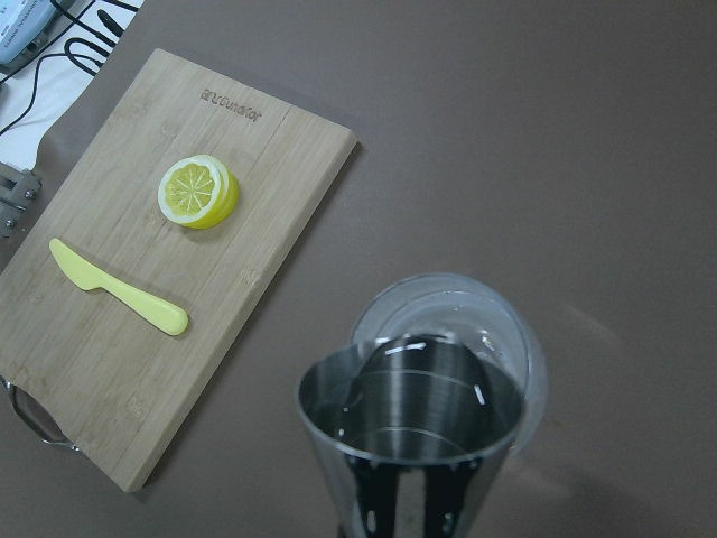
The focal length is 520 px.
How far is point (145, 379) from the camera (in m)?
0.41
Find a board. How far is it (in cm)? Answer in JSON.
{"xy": [133, 335], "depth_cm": 42.3}
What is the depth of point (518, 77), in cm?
41.1
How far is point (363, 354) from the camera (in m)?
0.18
